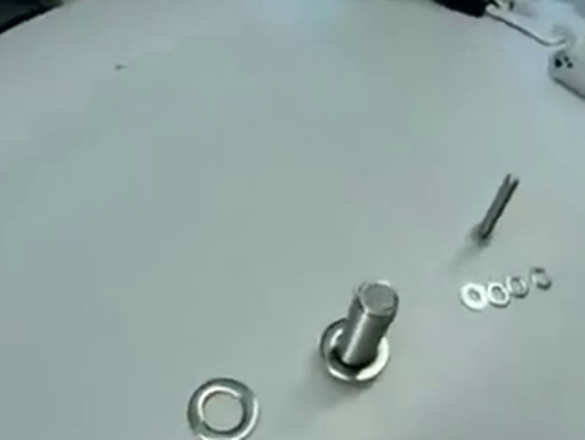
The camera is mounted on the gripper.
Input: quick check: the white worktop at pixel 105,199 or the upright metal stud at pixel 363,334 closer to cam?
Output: The upright metal stud
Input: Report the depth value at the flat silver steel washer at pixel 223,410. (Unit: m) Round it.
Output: 0.18 metres
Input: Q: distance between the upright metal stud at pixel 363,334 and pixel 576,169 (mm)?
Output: 366 millimetres
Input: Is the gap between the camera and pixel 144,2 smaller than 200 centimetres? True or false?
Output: True
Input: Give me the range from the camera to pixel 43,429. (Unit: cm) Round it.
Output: 16 centimetres
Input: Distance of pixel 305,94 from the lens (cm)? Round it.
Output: 39 centimetres
